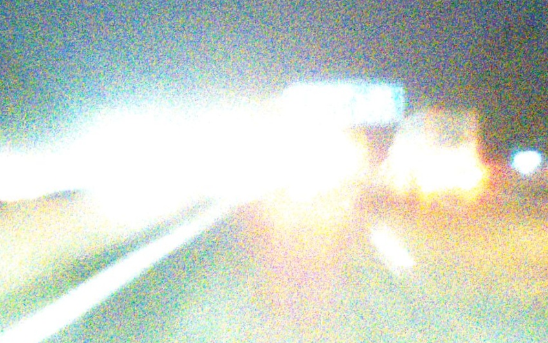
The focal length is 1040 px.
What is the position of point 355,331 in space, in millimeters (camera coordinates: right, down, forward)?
(732, 1355, 9294)

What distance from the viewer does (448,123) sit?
50909 millimetres

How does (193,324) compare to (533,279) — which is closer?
(193,324)

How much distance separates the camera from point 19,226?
42.5 ft

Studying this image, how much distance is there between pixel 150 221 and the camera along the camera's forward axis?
22432 mm

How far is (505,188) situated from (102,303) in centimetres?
4161

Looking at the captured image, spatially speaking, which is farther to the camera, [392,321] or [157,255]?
[157,255]

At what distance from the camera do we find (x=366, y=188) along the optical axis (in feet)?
108

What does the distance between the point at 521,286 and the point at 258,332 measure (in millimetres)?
4992

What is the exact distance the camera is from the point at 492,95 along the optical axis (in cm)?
5078

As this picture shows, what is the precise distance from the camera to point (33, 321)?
374 inches

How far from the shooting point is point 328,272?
14.3 m

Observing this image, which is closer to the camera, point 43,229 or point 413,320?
point 413,320

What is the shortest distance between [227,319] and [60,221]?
551cm

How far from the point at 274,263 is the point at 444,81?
37027 millimetres

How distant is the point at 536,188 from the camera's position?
60502 millimetres

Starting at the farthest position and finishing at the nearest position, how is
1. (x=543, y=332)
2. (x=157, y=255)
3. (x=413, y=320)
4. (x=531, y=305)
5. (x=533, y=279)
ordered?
(x=157, y=255) → (x=533, y=279) → (x=531, y=305) → (x=413, y=320) → (x=543, y=332)

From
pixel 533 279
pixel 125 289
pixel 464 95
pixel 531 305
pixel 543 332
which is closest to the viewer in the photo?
pixel 543 332

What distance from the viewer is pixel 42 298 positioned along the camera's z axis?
11.2 metres

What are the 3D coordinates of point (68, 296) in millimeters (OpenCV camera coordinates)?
(-2151, 1247, 11082)

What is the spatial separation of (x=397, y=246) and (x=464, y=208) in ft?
110

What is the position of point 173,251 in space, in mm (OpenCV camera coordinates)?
(-1664, 1262, 17434)

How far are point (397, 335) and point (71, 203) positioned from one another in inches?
312
